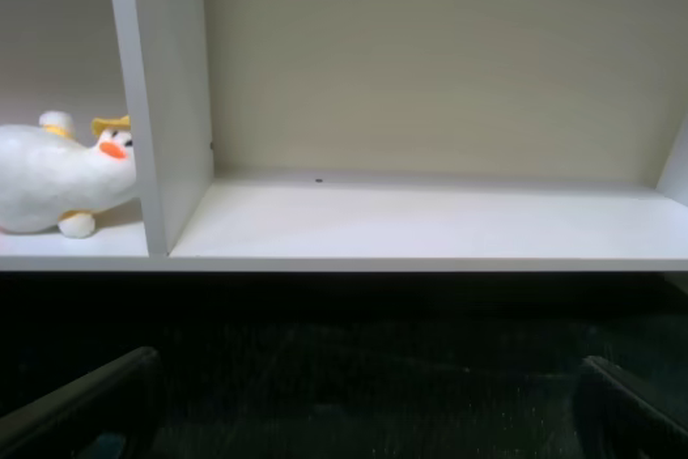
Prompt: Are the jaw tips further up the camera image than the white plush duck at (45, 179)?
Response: No

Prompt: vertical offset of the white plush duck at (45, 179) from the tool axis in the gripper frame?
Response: 35mm down

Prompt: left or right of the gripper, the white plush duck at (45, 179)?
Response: Left

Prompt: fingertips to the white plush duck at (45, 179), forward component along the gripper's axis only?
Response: Approx. 194mm

